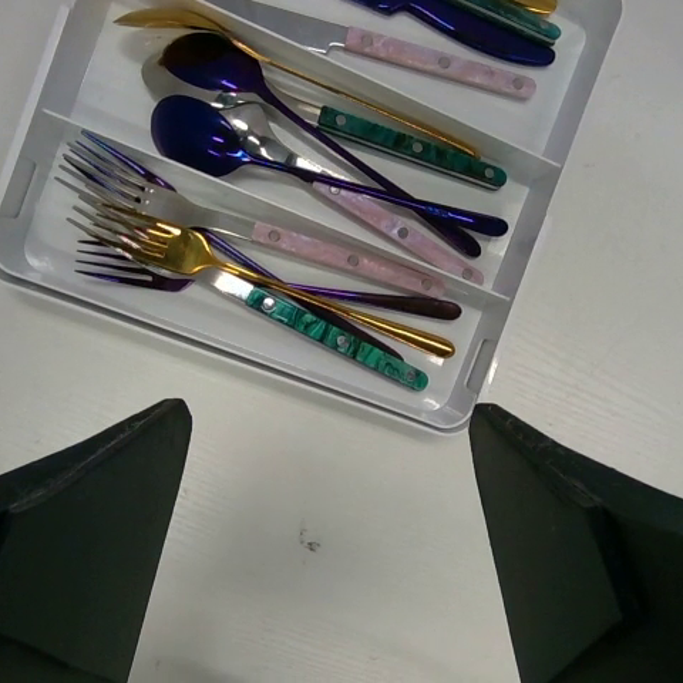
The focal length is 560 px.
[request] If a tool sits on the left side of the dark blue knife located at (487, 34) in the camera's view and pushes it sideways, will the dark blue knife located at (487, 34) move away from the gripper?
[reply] Yes
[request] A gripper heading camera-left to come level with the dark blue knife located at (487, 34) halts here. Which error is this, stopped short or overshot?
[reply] Overshot
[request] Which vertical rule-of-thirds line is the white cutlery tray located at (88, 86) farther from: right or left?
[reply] Right
